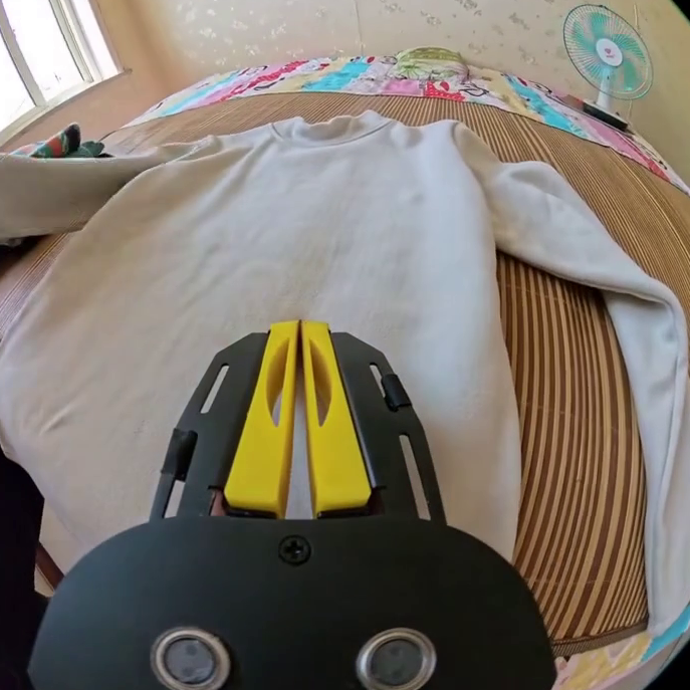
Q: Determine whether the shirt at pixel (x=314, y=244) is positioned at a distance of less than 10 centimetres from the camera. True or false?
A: false
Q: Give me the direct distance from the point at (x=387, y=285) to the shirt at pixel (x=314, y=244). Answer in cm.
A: roughly 8.5 centimetres
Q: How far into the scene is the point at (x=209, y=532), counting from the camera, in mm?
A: roughly 44 millimetres
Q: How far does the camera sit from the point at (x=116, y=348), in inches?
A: roughly 7.9 inches
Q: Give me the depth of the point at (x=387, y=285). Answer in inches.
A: roughly 8.9 inches
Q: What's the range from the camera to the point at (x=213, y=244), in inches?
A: roughly 10.5 inches
